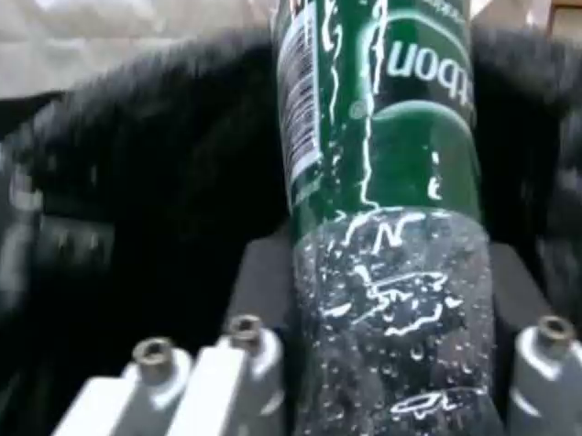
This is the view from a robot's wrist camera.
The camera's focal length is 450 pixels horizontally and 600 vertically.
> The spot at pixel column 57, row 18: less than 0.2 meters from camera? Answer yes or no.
No.
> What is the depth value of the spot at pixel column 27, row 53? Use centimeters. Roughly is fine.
Approx. 48 centimeters.
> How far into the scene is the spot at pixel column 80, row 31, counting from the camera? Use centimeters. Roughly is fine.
Approx. 50 centimeters.
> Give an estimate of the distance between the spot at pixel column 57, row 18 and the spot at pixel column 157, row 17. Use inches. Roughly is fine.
Approx. 4 inches.
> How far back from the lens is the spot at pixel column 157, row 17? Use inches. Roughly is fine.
Approx. 21 inches.
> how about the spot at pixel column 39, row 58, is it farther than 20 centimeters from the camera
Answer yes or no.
Yes.
